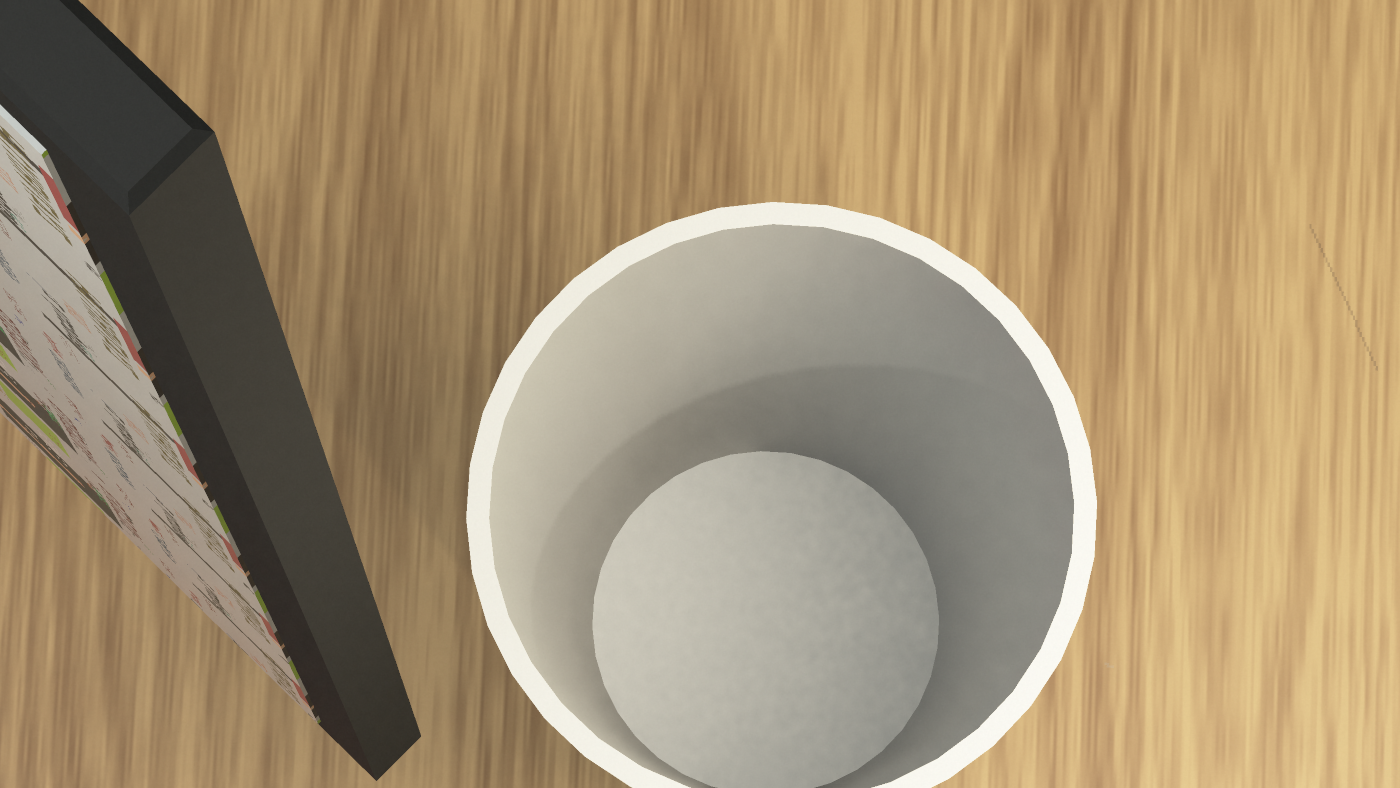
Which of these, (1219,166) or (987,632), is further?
(1219,166)

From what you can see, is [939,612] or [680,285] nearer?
[680,285]

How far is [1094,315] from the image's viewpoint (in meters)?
0.86

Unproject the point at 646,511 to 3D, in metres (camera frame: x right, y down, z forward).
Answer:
(-0.008, 0.018, 0.852)

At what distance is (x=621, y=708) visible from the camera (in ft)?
2.78

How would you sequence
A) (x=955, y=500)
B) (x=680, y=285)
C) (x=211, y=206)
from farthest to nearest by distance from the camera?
(x=955, y=500) > (x=680, y=285) > (x=211, y=206)

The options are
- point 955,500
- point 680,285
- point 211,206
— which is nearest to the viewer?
point 211,206

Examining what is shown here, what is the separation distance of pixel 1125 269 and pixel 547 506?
4.60 inches

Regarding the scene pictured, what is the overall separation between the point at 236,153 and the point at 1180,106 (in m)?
0.14

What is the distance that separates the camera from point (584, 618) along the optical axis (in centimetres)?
84.0

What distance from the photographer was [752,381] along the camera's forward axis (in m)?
0.82

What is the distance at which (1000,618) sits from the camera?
0.79 m

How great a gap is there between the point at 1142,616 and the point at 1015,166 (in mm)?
72

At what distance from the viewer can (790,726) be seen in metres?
0.85

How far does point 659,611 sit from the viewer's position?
0.85 meters

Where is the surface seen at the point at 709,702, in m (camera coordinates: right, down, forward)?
(0.001, 0.046, 0.847)

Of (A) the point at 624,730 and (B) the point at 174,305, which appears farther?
(A) the point at 624,730

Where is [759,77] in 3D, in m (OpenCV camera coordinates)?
(0.009, -0.049, 0.869)

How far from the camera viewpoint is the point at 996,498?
0.79 meters

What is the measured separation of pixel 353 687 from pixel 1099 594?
0.798ft

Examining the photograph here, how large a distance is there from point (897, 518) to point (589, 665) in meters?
0.05

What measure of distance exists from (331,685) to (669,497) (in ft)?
0.76

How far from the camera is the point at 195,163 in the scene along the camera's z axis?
380 mm
